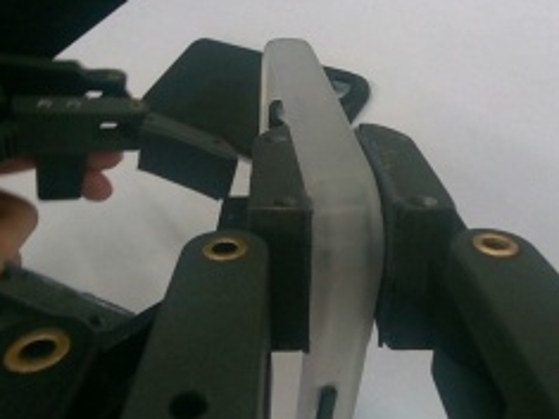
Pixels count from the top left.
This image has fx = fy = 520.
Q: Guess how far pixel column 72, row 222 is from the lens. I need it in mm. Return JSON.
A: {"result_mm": 351}
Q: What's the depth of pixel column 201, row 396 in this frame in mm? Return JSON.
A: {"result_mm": 52}
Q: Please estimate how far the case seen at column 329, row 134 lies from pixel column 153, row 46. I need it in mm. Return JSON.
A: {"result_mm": 374}
